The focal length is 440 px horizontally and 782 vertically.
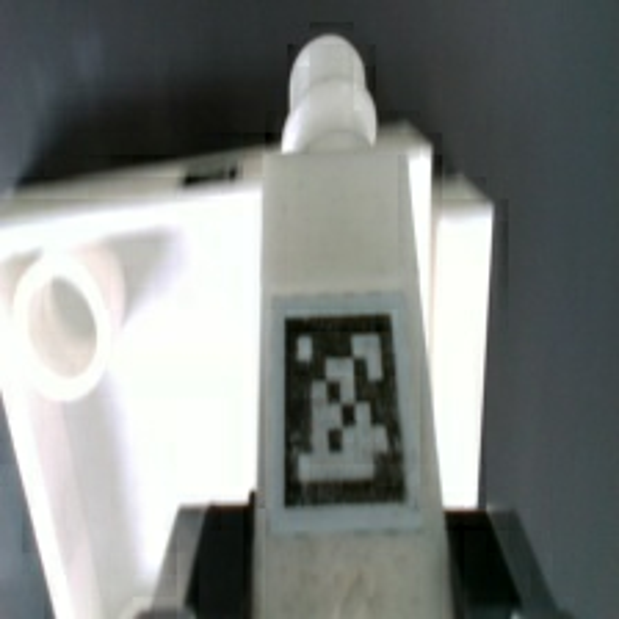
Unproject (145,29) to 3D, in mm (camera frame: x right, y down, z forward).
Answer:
(-64, -59, 166)

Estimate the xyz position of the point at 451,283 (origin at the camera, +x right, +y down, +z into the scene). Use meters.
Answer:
(0.054, -0.005, 0.171)

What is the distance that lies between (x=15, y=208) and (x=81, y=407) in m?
0.055

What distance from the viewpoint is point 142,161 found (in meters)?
0.178

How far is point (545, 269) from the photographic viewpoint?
0.683 feet

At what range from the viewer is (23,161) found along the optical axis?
6.81 inches

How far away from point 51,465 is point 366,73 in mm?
173

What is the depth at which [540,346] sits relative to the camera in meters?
0.217

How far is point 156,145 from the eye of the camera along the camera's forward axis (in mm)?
177

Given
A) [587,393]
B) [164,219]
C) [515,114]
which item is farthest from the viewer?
[587,393]

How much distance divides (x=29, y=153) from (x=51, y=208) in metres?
0.015

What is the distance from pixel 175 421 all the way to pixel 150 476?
0.069 feet

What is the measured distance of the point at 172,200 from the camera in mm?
167

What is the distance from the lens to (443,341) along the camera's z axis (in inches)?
6.94

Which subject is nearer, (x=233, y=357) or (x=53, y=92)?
(x=53, y=92)

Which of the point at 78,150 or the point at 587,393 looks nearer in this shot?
the point at 78,150

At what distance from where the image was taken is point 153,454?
0.207m

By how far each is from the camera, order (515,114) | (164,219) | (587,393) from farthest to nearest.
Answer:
(587,393), (515,114), (164,219)

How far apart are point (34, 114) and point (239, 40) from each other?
81 mm

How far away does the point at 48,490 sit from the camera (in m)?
0.205

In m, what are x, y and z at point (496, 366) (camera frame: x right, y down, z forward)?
(0.090, 0.017, 0.217)

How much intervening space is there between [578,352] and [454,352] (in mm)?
87
